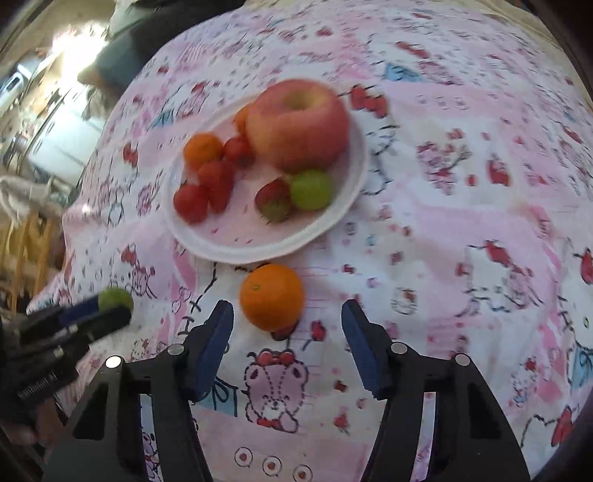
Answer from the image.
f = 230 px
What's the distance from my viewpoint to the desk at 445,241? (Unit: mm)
~129 mm
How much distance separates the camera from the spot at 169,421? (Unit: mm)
~43 mm
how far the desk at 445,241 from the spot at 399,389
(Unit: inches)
~4.5 in
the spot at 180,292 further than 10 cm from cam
yes
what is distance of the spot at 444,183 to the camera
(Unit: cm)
~14.6 cm
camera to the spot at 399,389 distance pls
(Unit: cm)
~5.5 cm
